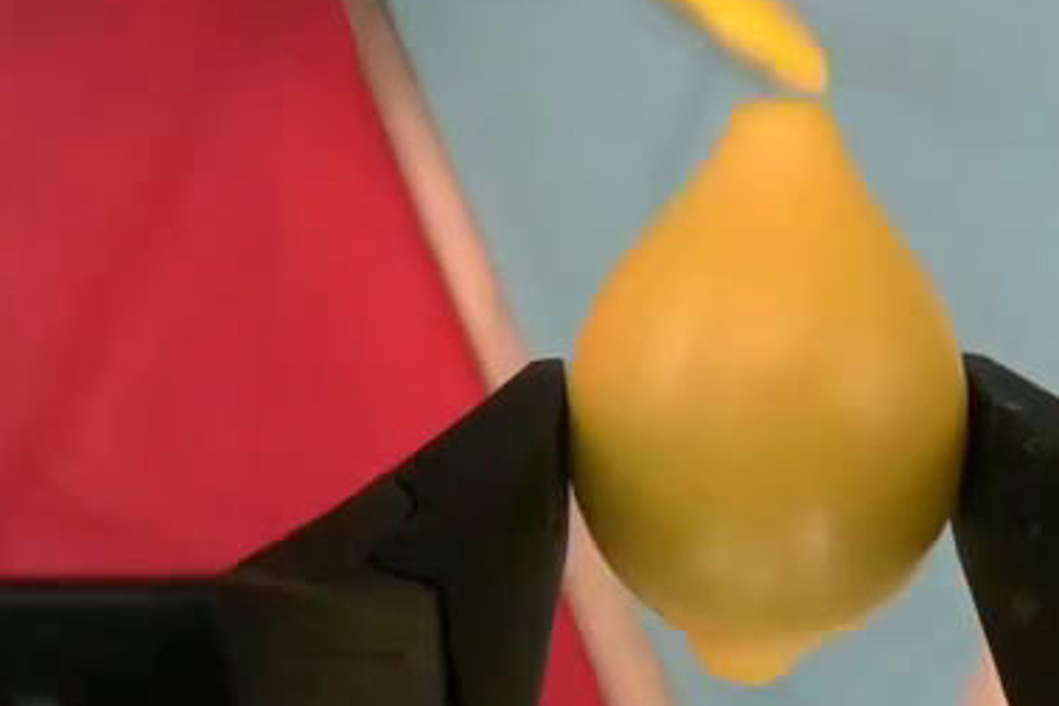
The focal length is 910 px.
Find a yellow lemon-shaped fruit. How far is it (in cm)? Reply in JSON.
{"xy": [769, 393], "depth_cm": 8.8}
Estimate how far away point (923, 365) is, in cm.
9.1
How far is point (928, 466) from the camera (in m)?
0.09
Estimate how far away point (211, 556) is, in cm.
21.7
